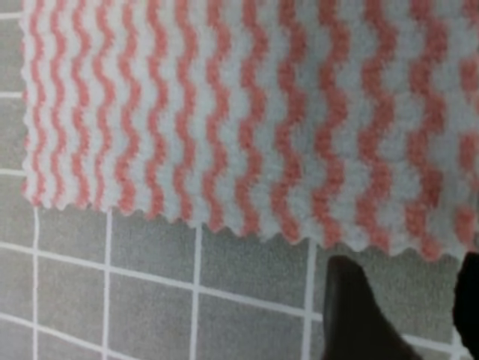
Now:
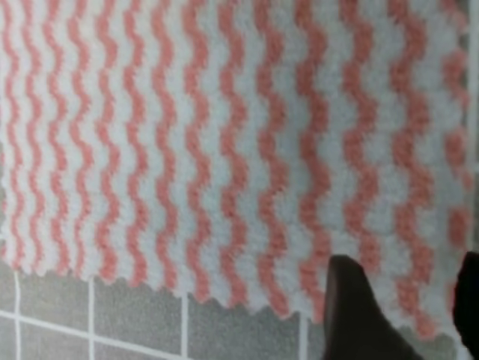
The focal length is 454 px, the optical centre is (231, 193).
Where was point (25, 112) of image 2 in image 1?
[50, 49]
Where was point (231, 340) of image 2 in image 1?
[242, 268]
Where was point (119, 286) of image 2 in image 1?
[136, 219]
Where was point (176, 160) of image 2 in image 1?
[196, 93]
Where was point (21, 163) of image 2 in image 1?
[44, 99]
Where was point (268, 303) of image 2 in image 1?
[279, 230]
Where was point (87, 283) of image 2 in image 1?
[105, 215]
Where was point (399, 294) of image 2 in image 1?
[407, 217]
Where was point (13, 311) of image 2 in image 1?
[31, 246]
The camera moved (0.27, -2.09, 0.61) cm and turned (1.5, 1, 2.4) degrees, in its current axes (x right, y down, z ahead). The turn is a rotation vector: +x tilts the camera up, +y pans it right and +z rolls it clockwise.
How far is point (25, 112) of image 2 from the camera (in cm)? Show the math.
In image 1: (50, 49)
Lens distortion: small
With the camera's turn undone = (50, 49) rotated by (-1.5, -1, -2.4) degrees = (37, 69)
Disparity in y = 69 - 112 = -43 px
Pixels from centre = 69 - 193 = -124 px
Depth = (focal length * move down - pixels from centre * move ahead) / disparity = (454 * (-2.09) - (-124) * 0.61) / (-43) = (-948.86 - (-75.64)) / (-43) = -873.22 / (-43) = 20.3 cm
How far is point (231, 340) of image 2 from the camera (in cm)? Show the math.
In image 1: (242, 268)
Lens distortion: small
With the camera's turn undone = (242, 268) rotated by (-1.5, -1, -2.4) degrees = (238, 280)
Disparity in y = 280 - 340 = -60 px
Pixels from centre = 280 - 193 = 87 px
Depth = (focal length * move down - pixels from centre * move ahead) / disparity = (454 * (-2.09) - 87 * 0.61) / (-60) = (-948.86 - 53.07) / (-60) = -1001.93 / (-60) = 16.7 cm
